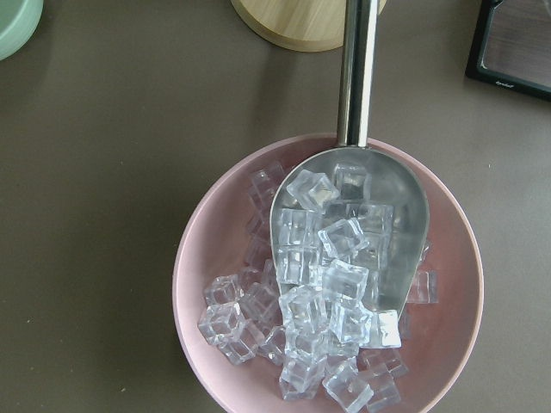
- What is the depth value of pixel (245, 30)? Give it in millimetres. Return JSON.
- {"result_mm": 351}
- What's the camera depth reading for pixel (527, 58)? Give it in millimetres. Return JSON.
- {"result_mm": 359}
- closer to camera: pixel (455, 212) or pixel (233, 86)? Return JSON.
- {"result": "pixel (455, 212)"}
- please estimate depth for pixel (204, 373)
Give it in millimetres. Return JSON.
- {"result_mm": 249}
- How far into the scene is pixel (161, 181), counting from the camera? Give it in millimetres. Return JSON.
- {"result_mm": 342}
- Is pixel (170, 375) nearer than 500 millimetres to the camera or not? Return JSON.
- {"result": true}
